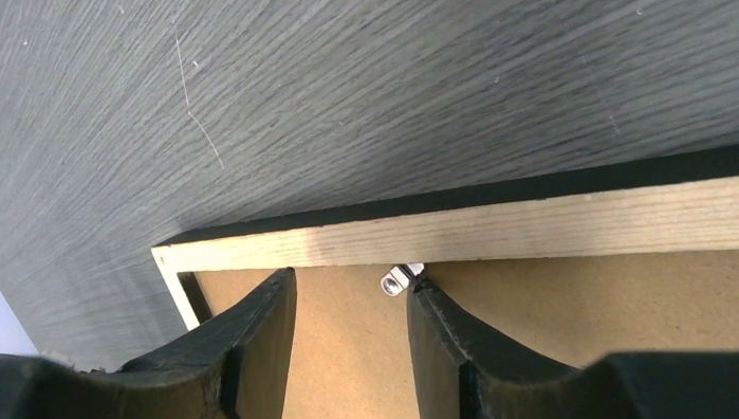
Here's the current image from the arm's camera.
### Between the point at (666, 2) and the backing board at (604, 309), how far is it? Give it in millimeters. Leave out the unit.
79

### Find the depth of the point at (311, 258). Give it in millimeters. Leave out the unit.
165

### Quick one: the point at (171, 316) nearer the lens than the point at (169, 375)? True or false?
False.

